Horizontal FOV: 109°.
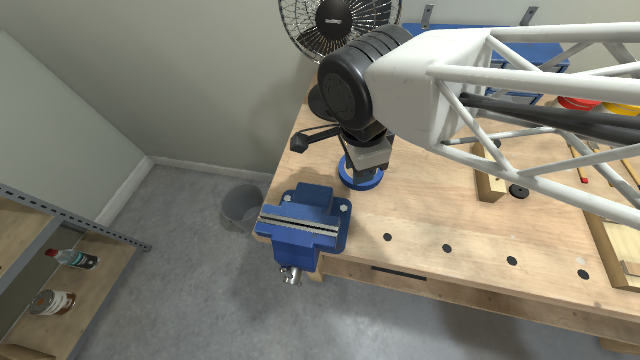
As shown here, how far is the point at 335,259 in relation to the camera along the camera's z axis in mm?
1097

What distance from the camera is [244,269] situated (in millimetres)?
1342

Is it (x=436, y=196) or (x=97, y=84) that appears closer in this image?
(x=436, y=196)

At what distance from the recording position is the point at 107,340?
1.20 metres

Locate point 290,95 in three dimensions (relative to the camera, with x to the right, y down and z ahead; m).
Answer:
(-0.123, -0.352, 0.961)

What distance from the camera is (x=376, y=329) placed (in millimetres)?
1143

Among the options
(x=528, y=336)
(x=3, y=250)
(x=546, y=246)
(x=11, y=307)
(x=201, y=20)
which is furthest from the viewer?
(x=11, y=307)

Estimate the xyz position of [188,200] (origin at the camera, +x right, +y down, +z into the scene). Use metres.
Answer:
(-0.922, 0.144, 1.620)

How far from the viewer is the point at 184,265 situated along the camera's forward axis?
4.528 ft

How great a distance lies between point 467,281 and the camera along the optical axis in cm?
45.1

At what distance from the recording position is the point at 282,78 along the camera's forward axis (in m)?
0.90

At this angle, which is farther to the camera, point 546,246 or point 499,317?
point 499,317

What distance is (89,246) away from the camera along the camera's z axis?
54.40 inches

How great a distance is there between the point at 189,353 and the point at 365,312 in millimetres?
901

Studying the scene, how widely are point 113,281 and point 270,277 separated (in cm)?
84.9

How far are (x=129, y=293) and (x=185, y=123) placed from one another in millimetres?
1021

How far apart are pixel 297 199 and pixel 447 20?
0.63m

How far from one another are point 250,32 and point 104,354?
1673 millimetres

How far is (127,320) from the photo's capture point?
1245mm

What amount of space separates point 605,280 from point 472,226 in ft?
0.75

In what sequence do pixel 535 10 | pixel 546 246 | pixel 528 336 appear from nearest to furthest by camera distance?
1. pixel 546 246
2. pixel 535 10
3. pixel 528 336

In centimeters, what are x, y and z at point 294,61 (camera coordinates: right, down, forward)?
(-9.1, -42.4, 82.6)

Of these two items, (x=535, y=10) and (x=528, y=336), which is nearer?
(x=535, y=10)
